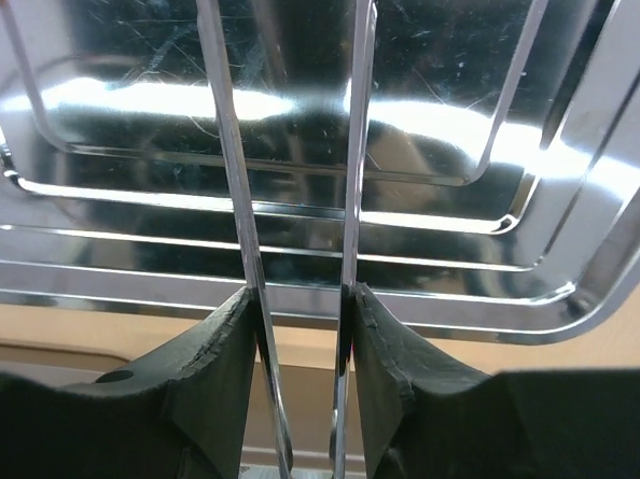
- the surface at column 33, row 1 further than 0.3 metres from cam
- No.
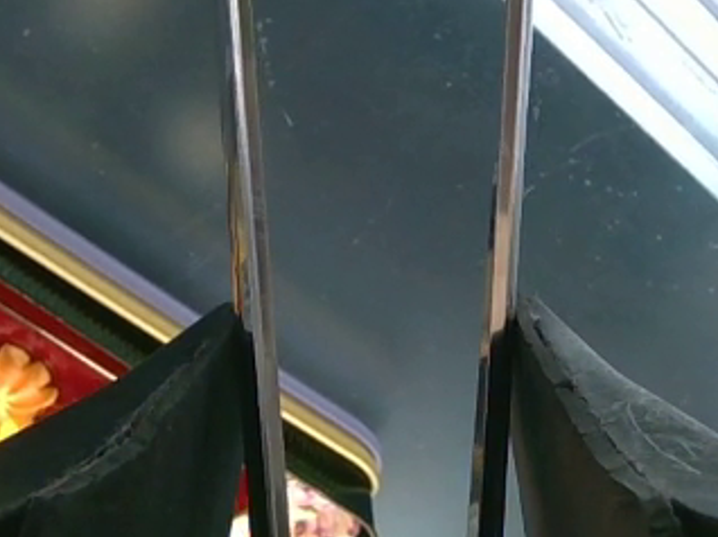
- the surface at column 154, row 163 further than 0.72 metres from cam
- No.
